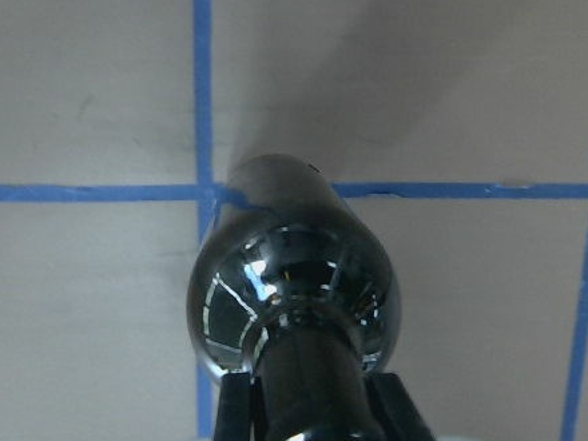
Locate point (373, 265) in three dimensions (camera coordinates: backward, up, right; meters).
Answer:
(-0.209, -0.015, 0.026)

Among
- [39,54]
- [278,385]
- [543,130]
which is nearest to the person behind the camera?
[278,385]

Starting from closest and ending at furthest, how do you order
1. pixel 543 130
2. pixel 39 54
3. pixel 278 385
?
pixel 278 385
pixel 39 54
pixel 543 130

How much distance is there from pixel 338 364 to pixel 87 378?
0.291m

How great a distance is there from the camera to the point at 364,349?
20.1 centimetres

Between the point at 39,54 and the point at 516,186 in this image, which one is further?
the point at 516,186

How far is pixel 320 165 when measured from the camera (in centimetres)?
37.1

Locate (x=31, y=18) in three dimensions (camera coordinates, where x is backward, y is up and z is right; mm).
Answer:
(-339, 115, -149)

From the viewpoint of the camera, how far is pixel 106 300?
1.269ft

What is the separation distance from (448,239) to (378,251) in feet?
0.605

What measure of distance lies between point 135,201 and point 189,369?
0.116m

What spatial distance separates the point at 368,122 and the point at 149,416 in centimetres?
23.7

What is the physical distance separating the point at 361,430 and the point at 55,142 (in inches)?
11.44

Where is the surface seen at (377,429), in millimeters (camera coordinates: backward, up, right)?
(-135, -44, 18)

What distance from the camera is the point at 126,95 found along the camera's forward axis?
35.4cm

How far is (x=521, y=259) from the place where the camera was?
0.396 metres

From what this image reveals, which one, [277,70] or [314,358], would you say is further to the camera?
[277,70]

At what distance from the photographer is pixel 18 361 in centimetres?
39.5

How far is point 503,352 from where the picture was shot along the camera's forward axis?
412 mm

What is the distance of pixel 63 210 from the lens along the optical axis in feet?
1.213

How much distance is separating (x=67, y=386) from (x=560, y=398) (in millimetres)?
324

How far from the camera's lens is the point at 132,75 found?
0.351m

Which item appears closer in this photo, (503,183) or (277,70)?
(277,70)
